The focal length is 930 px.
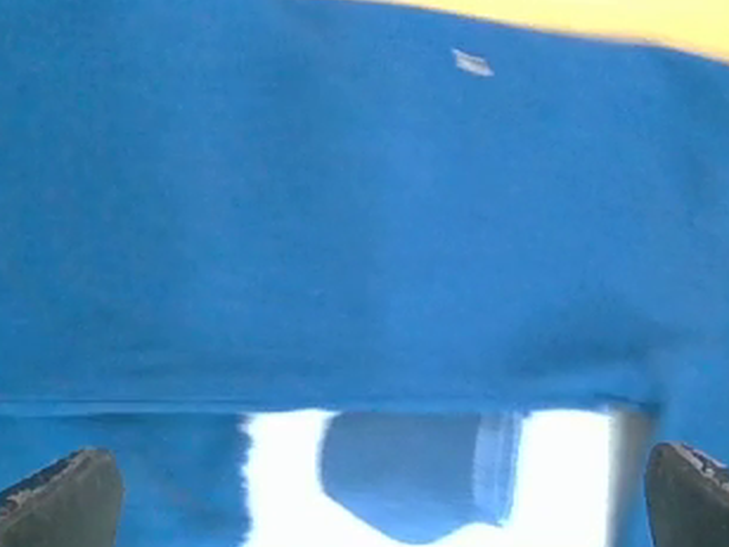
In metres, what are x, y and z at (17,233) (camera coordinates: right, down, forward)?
(-0.092, -0.011, 0.248)

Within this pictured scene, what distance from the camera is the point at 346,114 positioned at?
27.9 centimetres

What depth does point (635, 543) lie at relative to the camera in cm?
31.8

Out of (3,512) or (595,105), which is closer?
(3,512)

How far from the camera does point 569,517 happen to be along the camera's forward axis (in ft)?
1.022

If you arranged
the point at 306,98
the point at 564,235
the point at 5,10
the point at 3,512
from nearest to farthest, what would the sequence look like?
1. the point at 3,512
2. the point at 5,10
3. the point at 306,98
4. the point at 564,235

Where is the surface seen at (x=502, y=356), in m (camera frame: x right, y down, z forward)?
(0.045, 0.026, 0.298)

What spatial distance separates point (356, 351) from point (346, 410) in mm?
19

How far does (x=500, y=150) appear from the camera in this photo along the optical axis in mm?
295

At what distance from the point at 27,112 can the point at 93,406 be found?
80 mm

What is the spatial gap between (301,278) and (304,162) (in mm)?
34

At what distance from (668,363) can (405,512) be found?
108 millimetres

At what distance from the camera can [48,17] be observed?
25.1 centimetres

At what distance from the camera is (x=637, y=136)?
1.027ft

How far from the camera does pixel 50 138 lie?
0.252 m

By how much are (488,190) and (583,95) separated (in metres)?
0.047

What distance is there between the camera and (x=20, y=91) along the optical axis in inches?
9.83

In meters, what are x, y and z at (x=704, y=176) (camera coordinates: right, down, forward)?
(0.119, -0.034, 0.322)

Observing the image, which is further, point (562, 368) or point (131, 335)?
point (562, 368)

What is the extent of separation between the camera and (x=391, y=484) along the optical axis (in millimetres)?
288

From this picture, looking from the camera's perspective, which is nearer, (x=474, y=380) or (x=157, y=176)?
(x=157, y=176)

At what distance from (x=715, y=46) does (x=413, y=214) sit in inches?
5.26

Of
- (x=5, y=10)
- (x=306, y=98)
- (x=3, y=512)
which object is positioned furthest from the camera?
(x=306, y=98)
